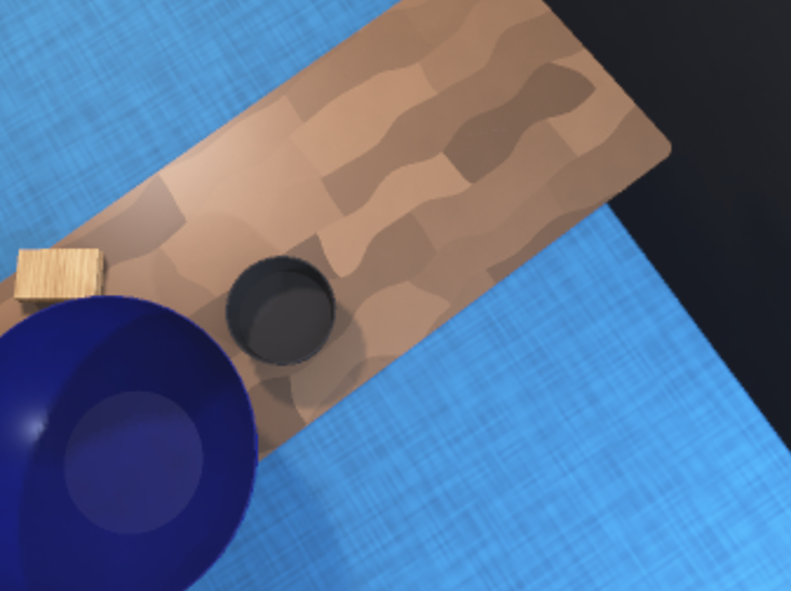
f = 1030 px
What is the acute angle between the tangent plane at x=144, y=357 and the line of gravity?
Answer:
41°
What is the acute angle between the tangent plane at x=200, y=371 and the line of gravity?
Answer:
36°
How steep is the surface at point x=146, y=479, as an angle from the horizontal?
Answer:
0°
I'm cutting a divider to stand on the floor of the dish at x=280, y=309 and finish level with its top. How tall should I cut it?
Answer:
0.025 metres
